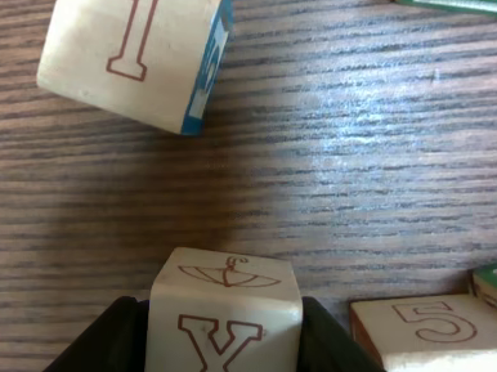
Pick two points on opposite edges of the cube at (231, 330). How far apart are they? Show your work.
Actual size ≈ 2.9 cm
Opposite edges: (148, 323), (299, 336)
Size in pixels = √((299 - 148)² + (336 - 323)²) = 152 px
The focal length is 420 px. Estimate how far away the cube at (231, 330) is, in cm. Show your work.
Depth = focal length × actual size / size in pixels = 420 × 2.9 / 152 = 8.0 cm
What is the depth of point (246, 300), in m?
0.08
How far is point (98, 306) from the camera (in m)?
0.12
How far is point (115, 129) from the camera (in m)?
0.12
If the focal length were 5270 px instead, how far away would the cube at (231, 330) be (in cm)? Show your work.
Depth = focal length × actual size / size in pixels = 5270 × 2.9 / 152 = 100.5 cm
